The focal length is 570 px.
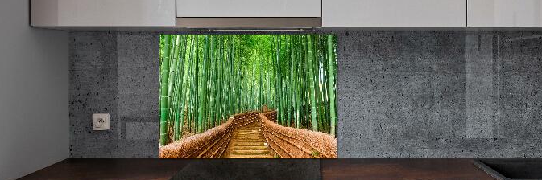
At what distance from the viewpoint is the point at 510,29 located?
2175mm

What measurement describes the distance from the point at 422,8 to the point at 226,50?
2.93 feet

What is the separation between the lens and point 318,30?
239 centimetres

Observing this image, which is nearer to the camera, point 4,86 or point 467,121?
point 4,86

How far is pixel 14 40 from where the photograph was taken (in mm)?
2102

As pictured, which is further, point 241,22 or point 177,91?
point 177,91

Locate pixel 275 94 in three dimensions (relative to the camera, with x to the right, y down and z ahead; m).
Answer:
(0.02, 0.02, 2.50)

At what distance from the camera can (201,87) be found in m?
2.56

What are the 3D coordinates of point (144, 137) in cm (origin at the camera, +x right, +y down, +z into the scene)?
(-56, 21, 259)

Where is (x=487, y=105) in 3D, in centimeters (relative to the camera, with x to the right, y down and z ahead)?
(95, 7, 243)

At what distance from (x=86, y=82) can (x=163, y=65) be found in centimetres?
35

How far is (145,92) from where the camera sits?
2581 mm

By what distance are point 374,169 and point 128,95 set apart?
1.15 meters

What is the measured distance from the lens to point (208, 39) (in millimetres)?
2548

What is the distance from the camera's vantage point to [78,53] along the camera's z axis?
8.52ft

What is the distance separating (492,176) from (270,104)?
99 centimetres

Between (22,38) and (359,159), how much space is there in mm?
1414

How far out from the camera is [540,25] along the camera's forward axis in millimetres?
2057

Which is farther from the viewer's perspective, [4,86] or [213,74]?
[213,74]

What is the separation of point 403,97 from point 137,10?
1.17 m

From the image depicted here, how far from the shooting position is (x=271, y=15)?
7.05ft
